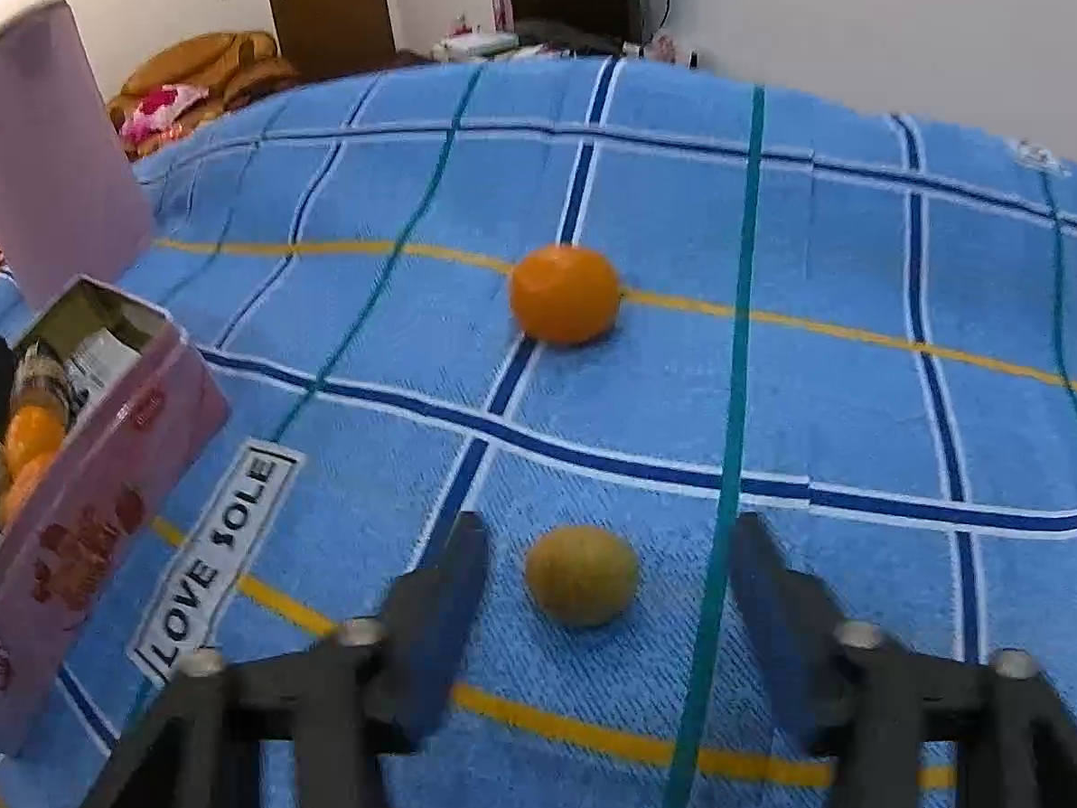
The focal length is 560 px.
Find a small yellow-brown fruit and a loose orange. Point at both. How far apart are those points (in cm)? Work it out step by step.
Small yellow-brown fruit: at (583, 575), depth: about 12.2 cm
Loose orange: at (566, 305), depth: about 19.1 cm
Gap across the image: about 7.1 cm
Depth gap = 19.1 - 12.2 = 6.9 cm
Total distance = sqrt(gap across the image^2 + depth gap^2) = sqrt(7.1^2 + 6.9^2) = 9.9 cm
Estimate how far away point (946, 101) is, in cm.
89.8
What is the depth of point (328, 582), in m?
0.138
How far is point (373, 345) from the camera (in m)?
0.207
